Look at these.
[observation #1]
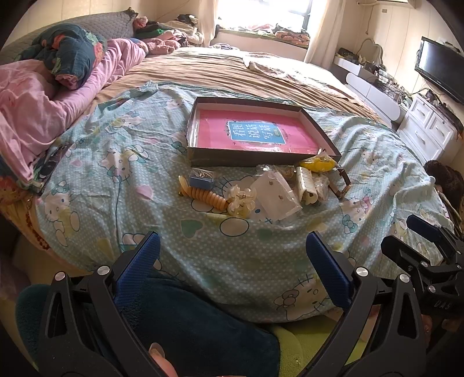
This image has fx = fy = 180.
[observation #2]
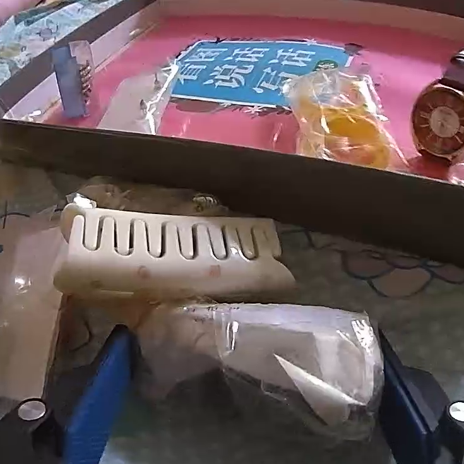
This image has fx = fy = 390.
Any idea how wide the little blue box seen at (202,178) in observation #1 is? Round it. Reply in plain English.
Around 3 cm, I'd say.

